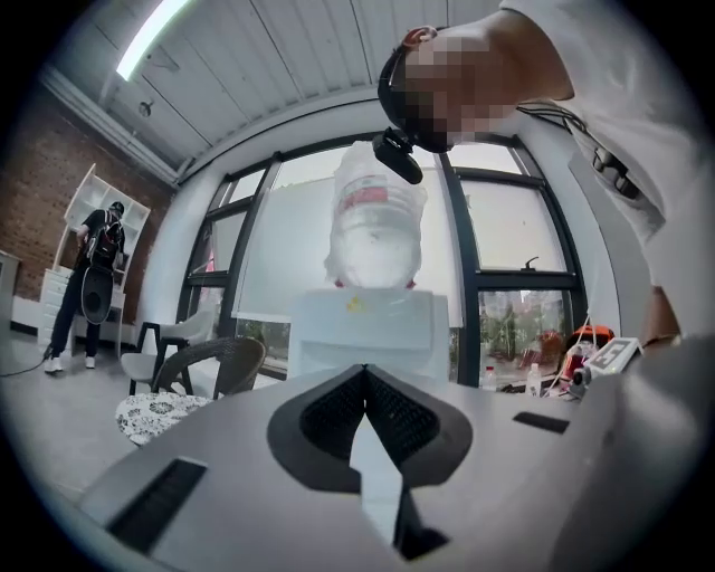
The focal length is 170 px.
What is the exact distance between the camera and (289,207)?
4.378 ft

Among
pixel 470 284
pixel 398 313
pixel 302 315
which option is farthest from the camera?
pixel 470 284

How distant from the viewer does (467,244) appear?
855 millimetres

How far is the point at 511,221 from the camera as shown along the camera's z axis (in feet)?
2.88

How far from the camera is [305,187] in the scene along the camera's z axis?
53.50 inches

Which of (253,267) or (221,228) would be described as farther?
(221,228)

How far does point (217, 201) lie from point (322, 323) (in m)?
2.47

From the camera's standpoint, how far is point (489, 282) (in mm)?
803

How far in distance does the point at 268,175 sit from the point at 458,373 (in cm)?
227.8

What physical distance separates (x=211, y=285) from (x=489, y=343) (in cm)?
220.6

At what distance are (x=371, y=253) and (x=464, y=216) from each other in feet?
2.84

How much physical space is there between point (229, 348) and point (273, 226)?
3.523 ft

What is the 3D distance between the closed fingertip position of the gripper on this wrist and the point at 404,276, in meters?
0.32

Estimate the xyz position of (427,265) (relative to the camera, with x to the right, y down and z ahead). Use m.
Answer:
(0.401, -0.115, 0.965)

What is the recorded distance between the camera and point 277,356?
104.5cm

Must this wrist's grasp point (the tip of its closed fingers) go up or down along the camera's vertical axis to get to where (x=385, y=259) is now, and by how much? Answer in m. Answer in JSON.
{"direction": "up", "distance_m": 0.112}

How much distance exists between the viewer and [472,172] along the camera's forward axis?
38.09 inches

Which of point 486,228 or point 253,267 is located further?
point 253,267

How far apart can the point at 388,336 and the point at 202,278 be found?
1.90 m

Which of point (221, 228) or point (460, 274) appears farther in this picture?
point (221, 228)

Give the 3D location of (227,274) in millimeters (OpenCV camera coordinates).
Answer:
(-1118, -86, 1204)

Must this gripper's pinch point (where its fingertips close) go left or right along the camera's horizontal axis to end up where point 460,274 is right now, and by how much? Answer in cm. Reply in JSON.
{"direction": "right", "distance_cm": 54.9}

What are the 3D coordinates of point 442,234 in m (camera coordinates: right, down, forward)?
(0.525, -0.321, 0.985)

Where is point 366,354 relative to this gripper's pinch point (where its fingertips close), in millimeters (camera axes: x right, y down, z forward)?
(4, 67, 165)

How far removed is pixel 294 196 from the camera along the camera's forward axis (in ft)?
4.46

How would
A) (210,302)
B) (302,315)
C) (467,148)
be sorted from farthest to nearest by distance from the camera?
(210,302)
(467,148)
(302,315)

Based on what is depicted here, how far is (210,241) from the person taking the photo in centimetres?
157.7
